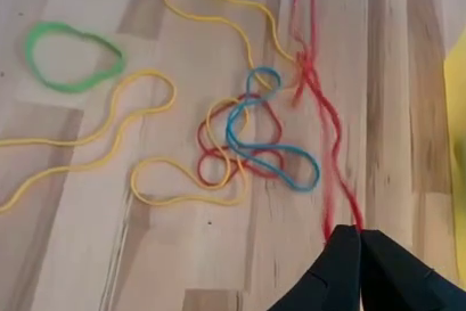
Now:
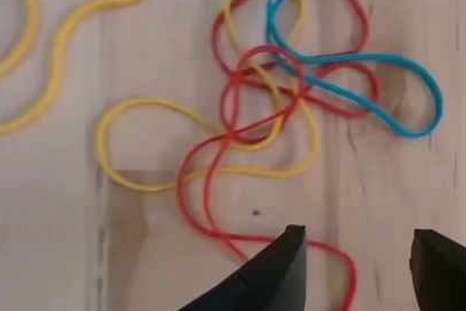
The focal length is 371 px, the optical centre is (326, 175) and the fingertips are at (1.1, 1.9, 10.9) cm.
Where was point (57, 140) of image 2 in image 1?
[111, 175]
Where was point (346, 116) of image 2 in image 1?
[265, 177]
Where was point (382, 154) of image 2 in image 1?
[283, 199]
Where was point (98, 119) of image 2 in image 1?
[134, 165]
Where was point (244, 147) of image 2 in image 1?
[208, 187]
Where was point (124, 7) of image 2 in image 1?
[155, 113]
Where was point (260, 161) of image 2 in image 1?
[215, 195]
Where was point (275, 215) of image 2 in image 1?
[219, 225]
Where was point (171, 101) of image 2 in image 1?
[173, 160]
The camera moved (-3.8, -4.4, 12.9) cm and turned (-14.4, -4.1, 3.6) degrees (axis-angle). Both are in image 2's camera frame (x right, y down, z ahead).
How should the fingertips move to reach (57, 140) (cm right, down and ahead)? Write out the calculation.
Match in image 1: (111, 175)
Lens distortion: small
Without the rotation = (111, 175) rotated by (14.4, 4.1, -3.6) degrees = (137, 94)
Disparity in x = 137 - 57 = 80 px
Pixels from centre = 137 - 326 = -189 px
Depth = (focal length * move right - pixels from centre * move ahead) / disparity = (371 * (-3.8) - (-189) * 12.9) / 80 = (-1409.8 - (-2438.1)) / 80 = 1028.3 / 80 = 12.9 cm
Right of the camera = (x - centre x) * depth / focal length = (57 - 326) * 12.9 / 371 = -9.4 cm
Down from the camera = (y - centre y) * depth / focal length = (140 - 175) * 12.9 / 371 = -1.2 cm
From the fingertips = (right, down, depth) - fingertips = (-9.4, -1.2, 12.9) - (1.1, 1.9, 10.9) = (-10.5, -3.1, 2.0) cm
Is that point where the fingertips would close? no
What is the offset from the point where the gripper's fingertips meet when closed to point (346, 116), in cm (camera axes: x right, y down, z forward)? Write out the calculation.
Match in image 1: (265, 177)
Lens distortion: small
Without the rotation = (265, 177) rotated by (14.4, 4.1, -3.6) degrees = (288, 85)
Disparity in x = 288 - 346 = -58 px
Pixels from centre = 288 - 326 = -38 px
Depth = (focal length * move right - pixels from centre * move ahead) / disparity = (371 * (-3.8) - (-38) * 12.9) / (-58) = (-1409.8 - (-490.2)) / (-58) = -919.6 / (-58) = 15.9 cm
Right of the camera = (x - centre x) * depth / focal length = (346 - 326) * 15.9 / 371 = 0.9 cm
Down from the camera = (y - centre y) * depth / focal length = (116 - 175) * 15.9 / 371 = -2.5 cm
From the fingertips = (right, down, depth) - fingertips = (0.9, -2.5, 15.9) - (1.1, 1.9, 10.9) = (-0.2, -4.4, 5.0) cm
Is that point where the fingertips would close? no
